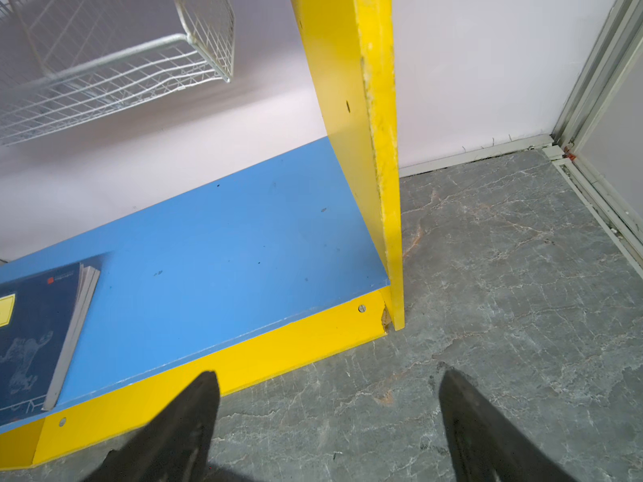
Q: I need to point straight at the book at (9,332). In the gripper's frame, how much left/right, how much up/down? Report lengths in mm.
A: 318 mm to the left, 119 mm down
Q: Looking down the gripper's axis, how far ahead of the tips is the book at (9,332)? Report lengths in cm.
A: 14.2 cm
